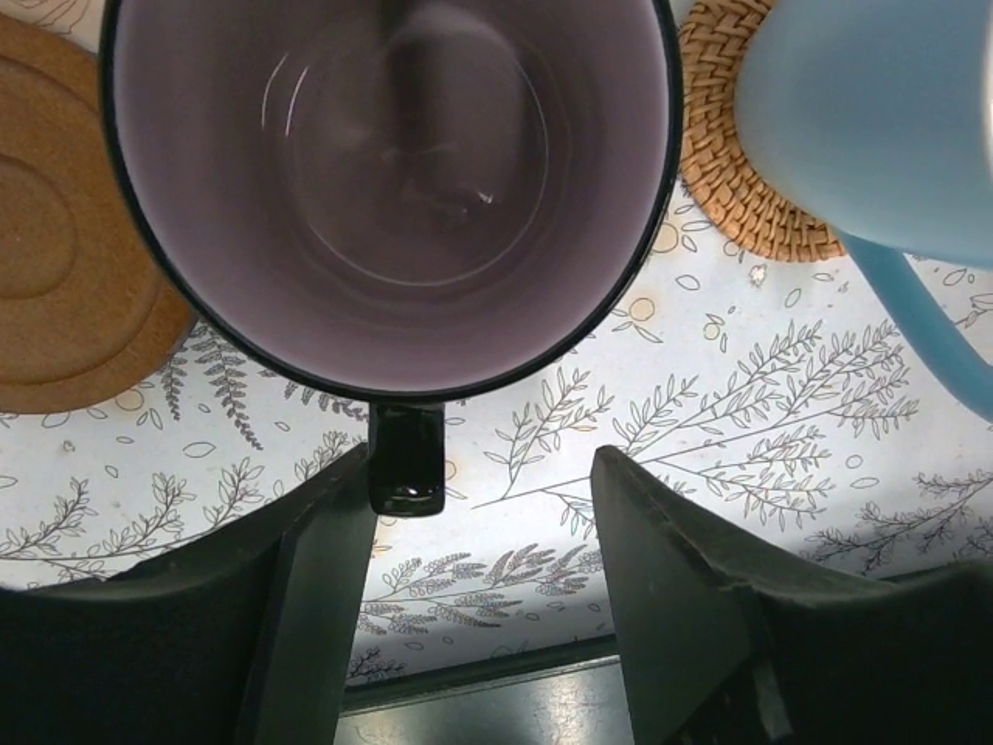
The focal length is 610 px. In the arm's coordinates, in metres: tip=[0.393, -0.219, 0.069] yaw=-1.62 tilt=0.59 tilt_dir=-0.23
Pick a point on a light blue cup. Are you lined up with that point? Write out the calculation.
Light blue cup: pixel (863, 97)
Where the gripper would land: (467, 386)
Error right in the picture ~ 0.070 m
Error up in the picture ~ 0.080 m
Picture right, in the arm's axes = (cos(yaw), sin(yaw)) = (cos(-1.62), sin(-1.62)) = (-0.049, -0.999)
Picture up, in the arm's axes = (-sin(yaw), cos(yaw)) = (0.999, -0.049)
Move = error right * picture right + error up * picture up = 0.070 * (-0.049, -0.999) + 0.080 * (0.999, -0.049) = (0.076, -0.074) m
Goal = tip + move = (0.393, -0.219) + (0.076, -0.074) = (0.469, -0.293) m
Length of the move = sqrt(0.076**2 + (-0.074)**2) = 0.106 m
Lined up (within 0.02 m)? 0.106 >= 0.02, so no
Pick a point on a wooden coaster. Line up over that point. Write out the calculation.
Wooden coaster: pixel (95, 318)
Where the gripper would land: (467, 386)
Error right in the picture ~ -0.110 m
Error up in the picture ~ 0.028 m
Picture right, in the arm's axes = (cos(yaw), sin(yaw)) = (cos(-1.62), sin(-1.62)) = (-0.049, -0.999)
Picture up, in the arm's axes = (-sin(yaw), cos(yaw)) = (0.999, -0.049)
Move = error right * picture right + error up * picture up = -0.110 * (-0.049, -0.999) + 0.028 * (0.999, -0.049) = (0.033, 0.109) m
Goal = tip + move = (0.393, -0.219) + (0.033, 0.109) = (0.426, -0.110) m
Length of the move = sqrt(0.033**2 + 0.109**2) = 0.114 m
Lined up before the move (within 0.02 m)? 0.114 >= 0.02, so no
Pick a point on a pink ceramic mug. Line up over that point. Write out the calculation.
Pink ceramic mug: pixel (405, 194)
Where the gripper would land: (467, 386)
Error right in the picture ~ -0.017 m
Error up in the picture ~ 0.062 m
Picture right, in the arm's axes = (cos(yaw), sin(yaw)) = (cos(-1.62), sin(-1.62)) = (-0.049, -0.999)
Picture up, in the arm's axes = (-sin(yaw), cos(yaw)) = (0.999, -0.049)
Move = error right * picture right + error up * picture up = -0.017 * (-0.049, -0.999) + 0.062 * (0.999, -0.049) = (0.063, 0.014) m
Goal = tip + move = (0.393, -0.219) + (0.063, 0.014) = (0.456, -0.205) m
Length of the move = sqrt(0.063**2 + 0.014**2) = 0.065 m
Lined up before the move (within 0.02 m)? 0.065 >= 0.02, so no
